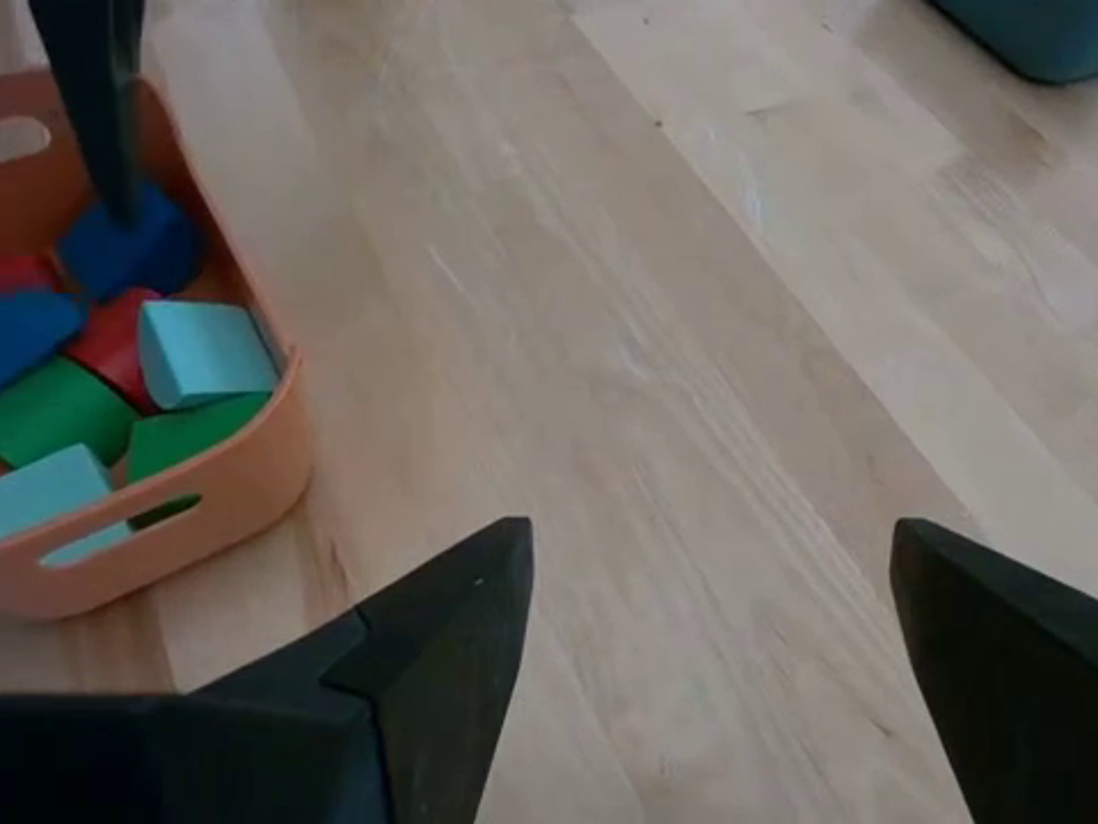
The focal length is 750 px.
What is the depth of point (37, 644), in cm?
19.1
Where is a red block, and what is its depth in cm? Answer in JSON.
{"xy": [101, 351], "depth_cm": 21.3}
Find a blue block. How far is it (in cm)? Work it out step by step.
Position in the image: (117, 259)
Endpoints: (89, 295), (178, 206)
Size in the image = √((178 − 89)² + (295 − 206)²) = 126 px
Physical size ≈ 3.9 cm
Distance from the camera = focal length × physical size / size in the image = 750 × 3.9 / 126 = 23.2 cm
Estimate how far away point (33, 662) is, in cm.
18.8
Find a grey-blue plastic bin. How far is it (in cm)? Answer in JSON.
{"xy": [1062, 42], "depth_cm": 37.6}
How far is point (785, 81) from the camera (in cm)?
37.1
